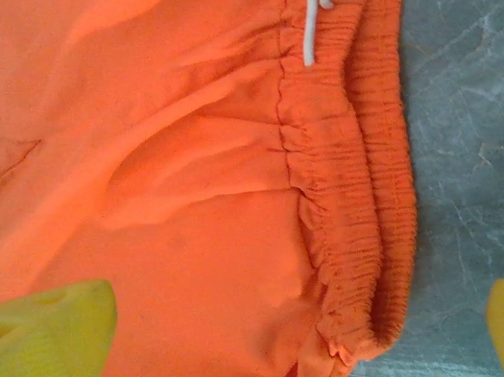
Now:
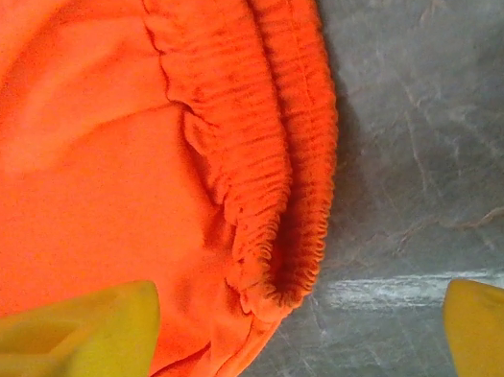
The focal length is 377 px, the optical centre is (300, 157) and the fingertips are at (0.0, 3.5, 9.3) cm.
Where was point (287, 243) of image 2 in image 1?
[376, 302]
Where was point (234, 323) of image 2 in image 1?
[320, 363]
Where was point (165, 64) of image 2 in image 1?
[289, 159]
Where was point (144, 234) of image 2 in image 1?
[246, 282]
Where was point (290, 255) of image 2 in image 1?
[378, 312]
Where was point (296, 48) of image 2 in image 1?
[389, 162]
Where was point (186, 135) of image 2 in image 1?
[299, 213]
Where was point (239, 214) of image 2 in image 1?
[333, 277]
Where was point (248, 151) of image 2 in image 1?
[348, 230]
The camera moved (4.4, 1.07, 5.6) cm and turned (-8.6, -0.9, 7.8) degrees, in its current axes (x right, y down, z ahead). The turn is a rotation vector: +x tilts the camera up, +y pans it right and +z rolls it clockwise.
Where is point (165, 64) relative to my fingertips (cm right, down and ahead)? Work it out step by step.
Match in image 1: (289, 159)
Lens distortion: small
With the camera's turn undone = (289, 159) rotated by (8.6, 0.9, -7.8) degrees = (291, 103)
Parallax in x = 291 - 165 = 126 px
Pixels from centre = 291 - 300 = -9 px
Depth = (focal length · move right - pixels from centre · move ahead) / parallax = (377 · 4.4 - (-9) · 5.6) / 126 = (1658.8 - (-50.4)) / 126 = 1709.2 / 126 = 13.6 cm
Right of the camera = (x - centre x) · depth / focal length = (165 - 300) · 13.6 / 377 = -4.9 cm
Down from the camera = (y - centre y) · depth / focal length = (64 - 157) · 13.6 / 377 = -3.4 cm
Offset = (right, down, depth) - fingertips = (-4.9, -3.4, 13.6) - (0.0, 3.5, 9.3) = (-4.9, -6.9, 4.3) cm
Would the fingertips close on that exact spot? no
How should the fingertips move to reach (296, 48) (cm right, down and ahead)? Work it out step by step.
Match in image 1: (389, 162)
Lens distortion: small
With the camera's turn undone = (389, 162) rotated by (8.6, 0.9, -7.8) degrees = (392, 92)
Parallax in x = 392 - 296 = 96 px
Pixels from centre = 392 - 300 = 92 px
Depth = (focal length · move right - pixels from centre · move ahead) / parallax = (377 · 4.4 - 92 · 5.6) / 96 = (1658.8 - 515.2) / 96 = 1143.6 / 96 = 11.9 cm
Right of the camera = (x - centre x) · depth / focal length = (296 - 300) · 11.9 / 377 = -0.1 cm
Down from the camera = (y - centre y) · depth / focal length = (48 - 157) · 11.9 / 377 = -3.4 cm
Offset = (right, down, depth) - fingertips = (-0.1, -3.4, 11.9) - (0.0, 3.5, 9.3) = (-0.1, -6.9, 2.6) cm
Would the fingertips close on that exact spot? no
